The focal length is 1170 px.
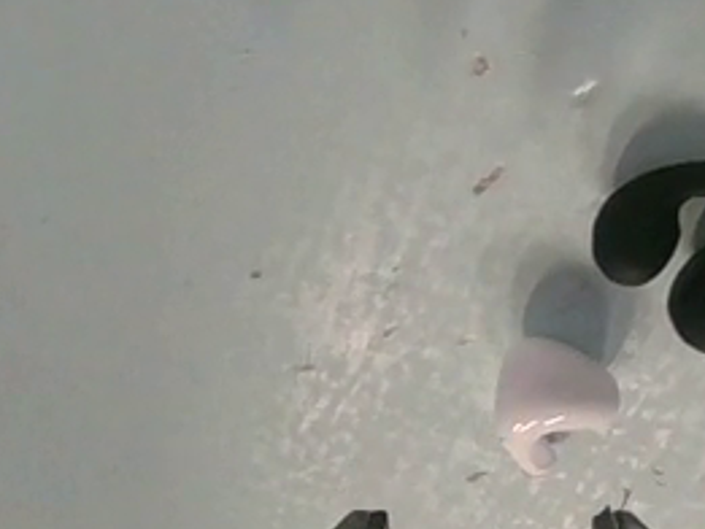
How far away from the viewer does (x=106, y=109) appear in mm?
171

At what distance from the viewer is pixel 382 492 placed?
8.28 inches

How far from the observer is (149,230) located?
0.18 metres

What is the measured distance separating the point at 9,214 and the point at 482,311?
75 millimetres

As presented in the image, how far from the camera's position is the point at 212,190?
0.17 metres

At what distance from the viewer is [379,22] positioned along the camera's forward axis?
151 mm

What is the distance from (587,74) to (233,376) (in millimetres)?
85

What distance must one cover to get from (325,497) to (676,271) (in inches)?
3.37

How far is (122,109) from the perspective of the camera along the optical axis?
17.0 cm

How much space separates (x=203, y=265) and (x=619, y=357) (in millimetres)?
66

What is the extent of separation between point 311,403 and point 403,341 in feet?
0.08

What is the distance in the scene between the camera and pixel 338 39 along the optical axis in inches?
6.05

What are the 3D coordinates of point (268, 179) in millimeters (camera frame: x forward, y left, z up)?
(171, 11, 12)

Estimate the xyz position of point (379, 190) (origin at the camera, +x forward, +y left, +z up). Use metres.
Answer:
(0.167, -0.004, 0.010)

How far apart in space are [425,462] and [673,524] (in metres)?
0.04

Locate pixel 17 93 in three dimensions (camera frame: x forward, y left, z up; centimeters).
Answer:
(17.3, 4.6, 2.3)

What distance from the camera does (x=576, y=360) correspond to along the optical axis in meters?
0.17

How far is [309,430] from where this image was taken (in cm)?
20.4
